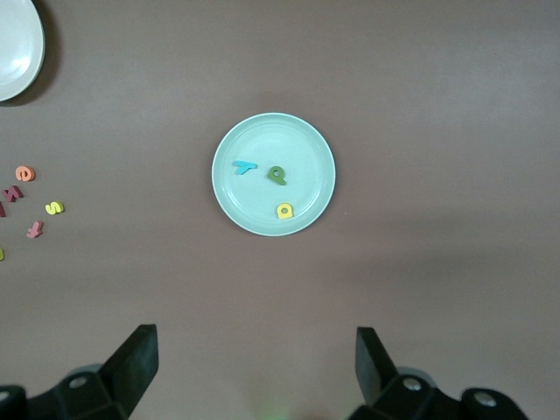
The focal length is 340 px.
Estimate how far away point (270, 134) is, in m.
0.55
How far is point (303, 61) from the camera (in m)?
0.53
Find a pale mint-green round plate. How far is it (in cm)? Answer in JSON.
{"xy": [267, 140], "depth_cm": 55.1}
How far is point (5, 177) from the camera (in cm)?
57.0
